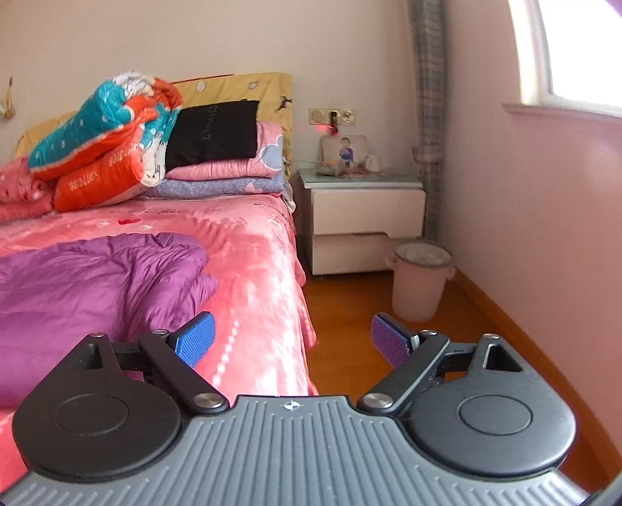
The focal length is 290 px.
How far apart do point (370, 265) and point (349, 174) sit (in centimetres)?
41.9

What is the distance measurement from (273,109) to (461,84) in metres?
0.898

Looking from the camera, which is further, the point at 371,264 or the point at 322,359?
the point at 371,264

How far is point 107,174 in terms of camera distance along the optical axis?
0.786m

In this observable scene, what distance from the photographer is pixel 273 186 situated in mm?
990

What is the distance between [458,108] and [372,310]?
3.420 feet

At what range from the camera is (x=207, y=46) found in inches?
43.95

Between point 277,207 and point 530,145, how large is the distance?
926mm

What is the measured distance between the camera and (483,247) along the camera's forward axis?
1.140 m

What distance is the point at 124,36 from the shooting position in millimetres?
1006

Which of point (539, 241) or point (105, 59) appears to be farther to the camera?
point (105, 59)

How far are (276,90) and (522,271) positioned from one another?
1301 mm

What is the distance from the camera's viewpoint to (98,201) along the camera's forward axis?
845mm

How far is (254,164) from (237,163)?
60 millimetres

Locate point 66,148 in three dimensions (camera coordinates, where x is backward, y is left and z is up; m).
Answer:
(-0.712, 0.837, 0.368)

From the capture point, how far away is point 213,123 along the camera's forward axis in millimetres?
954

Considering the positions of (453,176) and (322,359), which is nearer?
(322,359)

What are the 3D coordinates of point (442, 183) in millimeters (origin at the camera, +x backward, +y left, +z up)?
(-1371, -730, 367)

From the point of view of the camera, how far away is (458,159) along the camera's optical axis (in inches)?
48.57

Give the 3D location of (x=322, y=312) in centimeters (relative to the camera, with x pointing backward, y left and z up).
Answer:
(-116.7, -7.5, -24.3)

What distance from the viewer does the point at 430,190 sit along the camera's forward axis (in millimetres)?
1303
